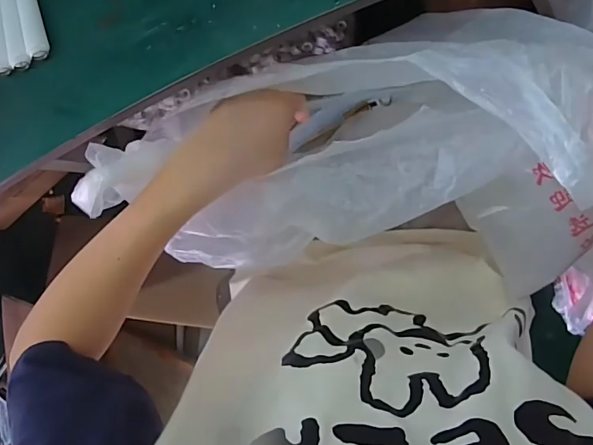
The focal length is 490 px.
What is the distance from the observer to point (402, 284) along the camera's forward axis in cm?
43.7

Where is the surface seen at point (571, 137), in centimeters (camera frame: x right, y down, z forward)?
(12.6, -3.8, 19.2)

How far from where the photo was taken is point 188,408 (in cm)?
28.6

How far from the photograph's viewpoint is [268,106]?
352 mm

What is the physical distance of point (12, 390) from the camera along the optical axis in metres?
0.268

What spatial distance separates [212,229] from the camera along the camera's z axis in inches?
14.61

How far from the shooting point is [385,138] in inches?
12.36

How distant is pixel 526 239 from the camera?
1.149 feet

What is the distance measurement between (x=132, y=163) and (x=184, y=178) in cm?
4.4

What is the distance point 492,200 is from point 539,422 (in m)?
0.183

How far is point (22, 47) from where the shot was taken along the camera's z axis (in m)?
0.330

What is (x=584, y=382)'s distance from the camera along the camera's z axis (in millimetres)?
333

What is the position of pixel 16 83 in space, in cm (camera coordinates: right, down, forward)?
(-23.6, -12.1, 35.3)

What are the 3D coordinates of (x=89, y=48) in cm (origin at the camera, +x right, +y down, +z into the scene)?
(-15.9, -13.8, 33.8)
